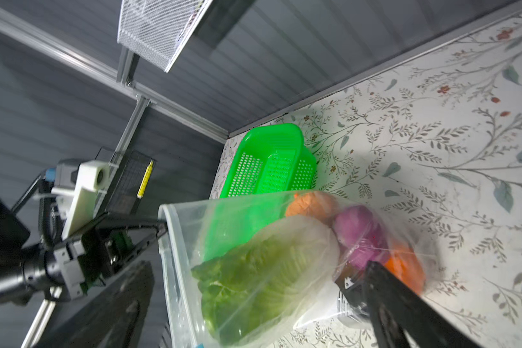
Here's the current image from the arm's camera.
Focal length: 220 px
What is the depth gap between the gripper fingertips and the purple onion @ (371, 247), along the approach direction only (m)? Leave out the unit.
0.103
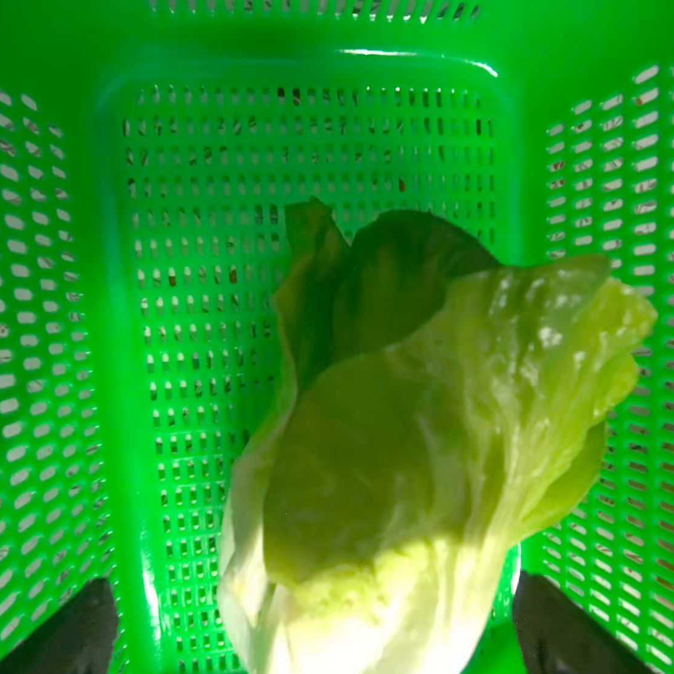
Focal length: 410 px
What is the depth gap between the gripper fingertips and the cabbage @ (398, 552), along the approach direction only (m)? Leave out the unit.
0.010
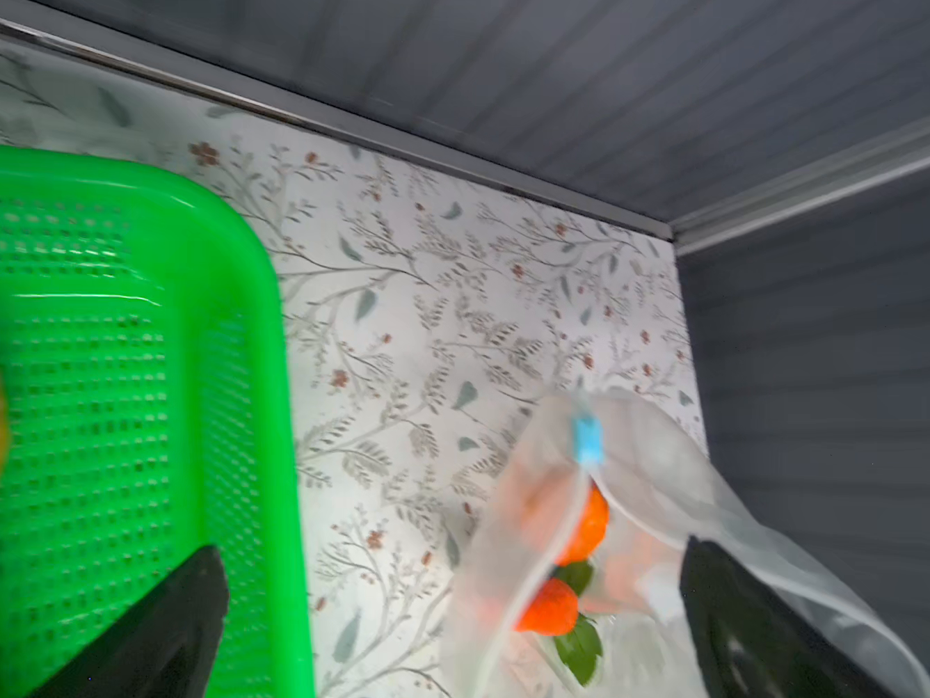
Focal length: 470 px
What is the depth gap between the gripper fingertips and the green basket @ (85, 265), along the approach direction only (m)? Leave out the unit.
0.193
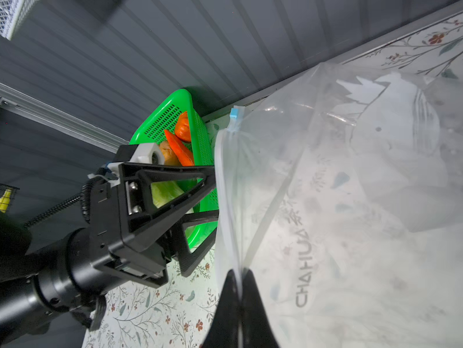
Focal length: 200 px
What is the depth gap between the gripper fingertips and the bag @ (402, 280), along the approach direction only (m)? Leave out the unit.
0.083
